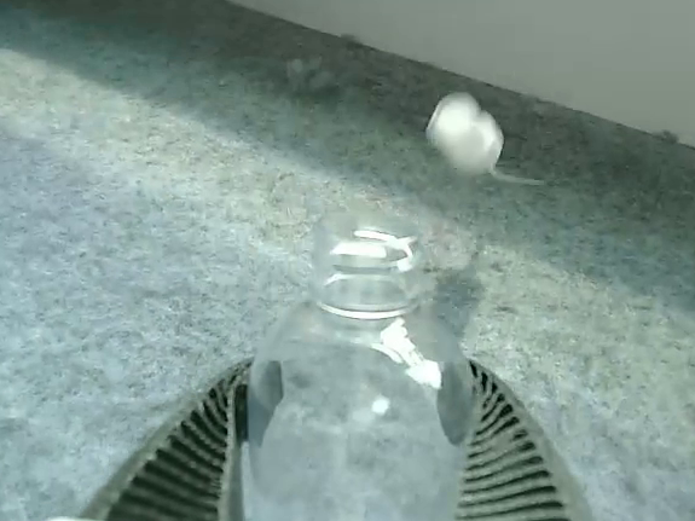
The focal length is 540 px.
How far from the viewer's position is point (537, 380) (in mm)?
232

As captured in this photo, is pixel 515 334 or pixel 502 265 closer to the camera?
pixel 515 334

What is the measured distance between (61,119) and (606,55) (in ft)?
1.152

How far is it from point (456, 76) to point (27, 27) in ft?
1.080

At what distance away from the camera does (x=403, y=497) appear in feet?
0.347

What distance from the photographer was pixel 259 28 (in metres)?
0.445

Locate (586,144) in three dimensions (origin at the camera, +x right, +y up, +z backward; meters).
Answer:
(0.158, 0.077, -0.360)

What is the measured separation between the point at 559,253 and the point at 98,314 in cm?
22.7

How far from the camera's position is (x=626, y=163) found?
348 millimetres

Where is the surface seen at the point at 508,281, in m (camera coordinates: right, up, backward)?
(0.080, -0.010, -0.271)

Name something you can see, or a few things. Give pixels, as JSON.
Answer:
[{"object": "bottle", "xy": [359, 398]}]

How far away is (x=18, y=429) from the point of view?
0.201 meters

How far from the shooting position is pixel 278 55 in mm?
417

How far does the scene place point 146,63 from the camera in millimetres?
395

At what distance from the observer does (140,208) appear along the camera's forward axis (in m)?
0.288

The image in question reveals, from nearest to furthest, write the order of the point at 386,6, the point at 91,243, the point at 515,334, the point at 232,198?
the point at 515,334 < the point at 91,243 < the point at 232,198 < the point at 386,6

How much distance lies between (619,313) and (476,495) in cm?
20.4

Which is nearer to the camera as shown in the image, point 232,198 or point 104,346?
point 104,346
